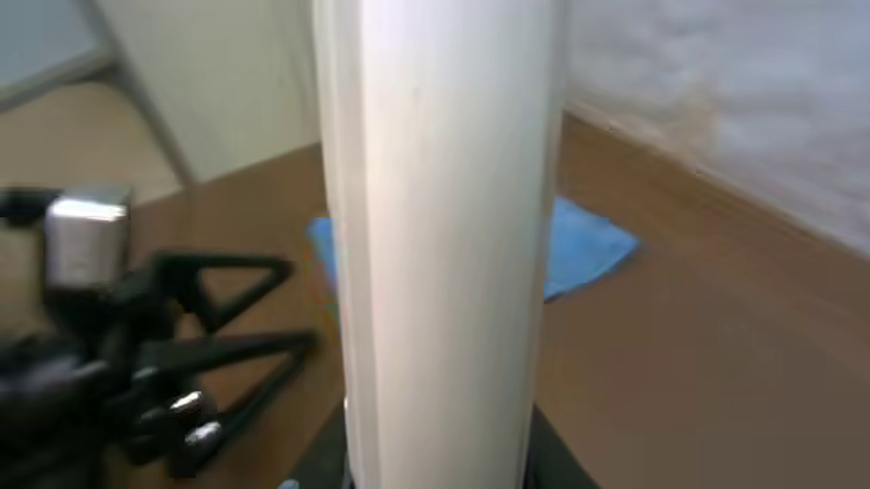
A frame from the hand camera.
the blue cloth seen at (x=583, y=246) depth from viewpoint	50 cm
